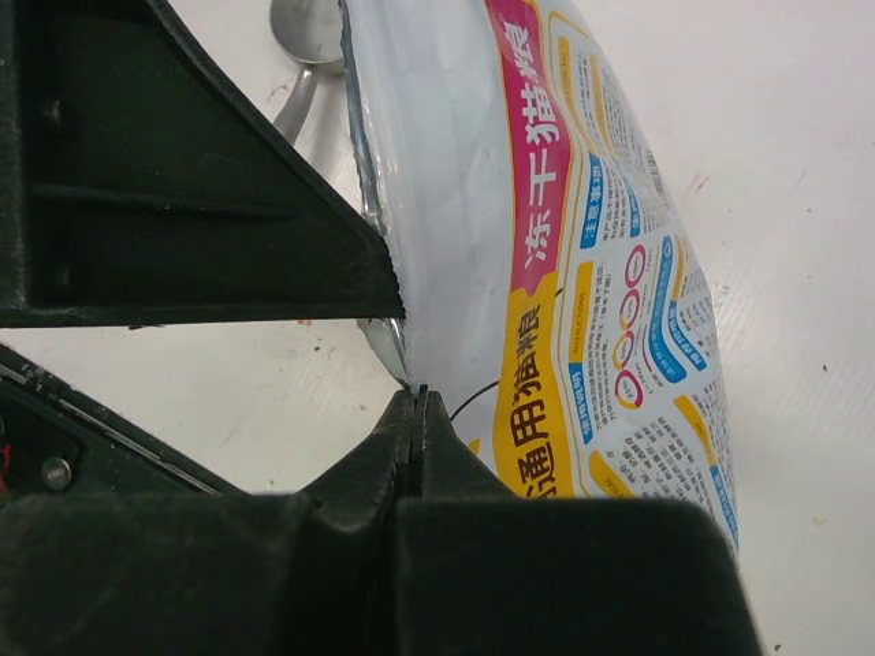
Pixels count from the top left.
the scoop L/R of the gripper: left
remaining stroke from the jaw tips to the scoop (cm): 38.3
